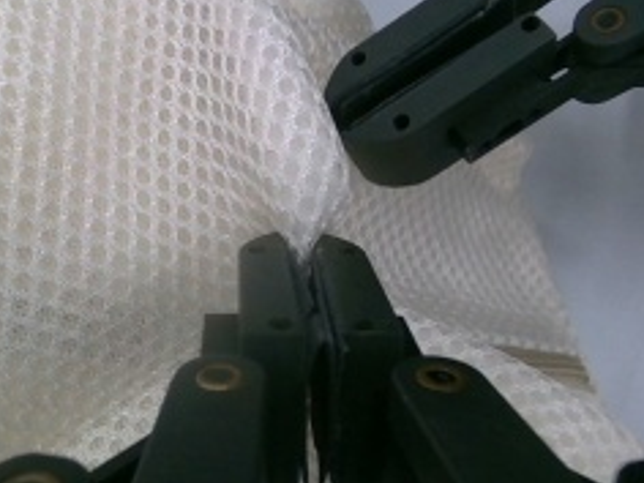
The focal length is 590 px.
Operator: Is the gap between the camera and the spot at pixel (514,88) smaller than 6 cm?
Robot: No.
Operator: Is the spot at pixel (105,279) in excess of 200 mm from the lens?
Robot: No.
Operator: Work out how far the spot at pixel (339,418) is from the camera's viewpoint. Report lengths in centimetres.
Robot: 8.0 cm.
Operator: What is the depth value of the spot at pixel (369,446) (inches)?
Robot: 3.2 in.
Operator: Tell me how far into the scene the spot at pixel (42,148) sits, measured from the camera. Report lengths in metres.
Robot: 0.104 m.
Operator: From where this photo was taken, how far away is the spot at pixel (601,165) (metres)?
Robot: 0.234 m.
